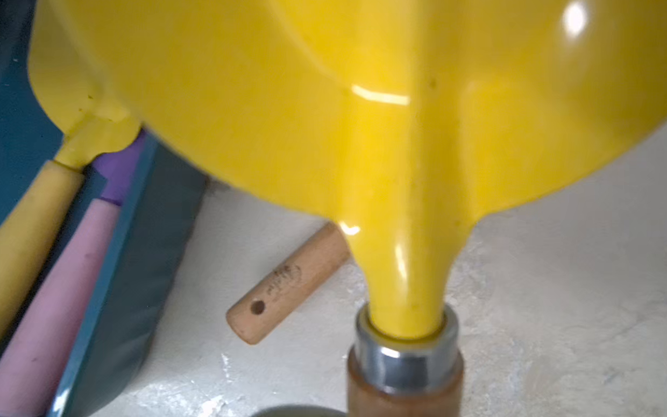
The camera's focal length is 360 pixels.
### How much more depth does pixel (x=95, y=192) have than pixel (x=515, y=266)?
4.8 centimeters farther.

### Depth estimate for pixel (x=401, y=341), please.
Close to 6.2 centimeters.

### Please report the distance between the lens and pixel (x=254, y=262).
Estimated at 22.5 centimeters.

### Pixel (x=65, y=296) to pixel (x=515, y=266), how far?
Looks like 23.9 centimeters.

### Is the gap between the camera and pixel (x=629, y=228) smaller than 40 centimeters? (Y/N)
Y

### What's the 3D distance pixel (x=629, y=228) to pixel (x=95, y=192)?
31.6 centimeters or so.

